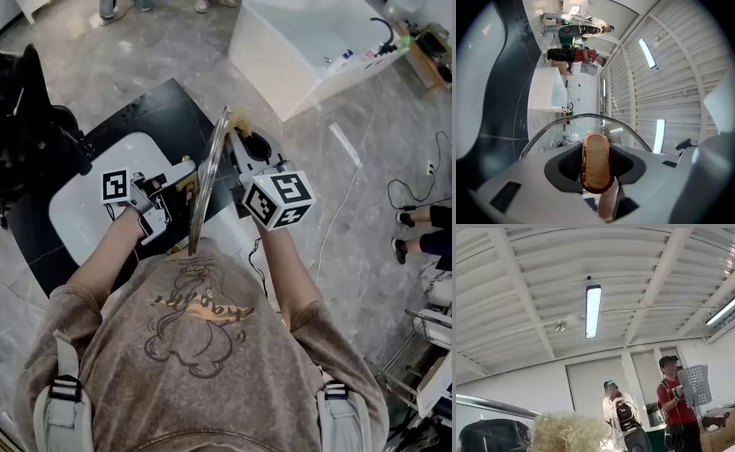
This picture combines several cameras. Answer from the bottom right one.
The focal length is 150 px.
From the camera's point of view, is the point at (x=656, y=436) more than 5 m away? No.
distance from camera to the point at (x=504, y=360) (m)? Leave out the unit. 3.28
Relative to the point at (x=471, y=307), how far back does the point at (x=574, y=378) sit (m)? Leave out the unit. 1.74
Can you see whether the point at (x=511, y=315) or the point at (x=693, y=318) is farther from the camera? point at (x=693, y=318)
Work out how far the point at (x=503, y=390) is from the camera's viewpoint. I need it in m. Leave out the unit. 3.09
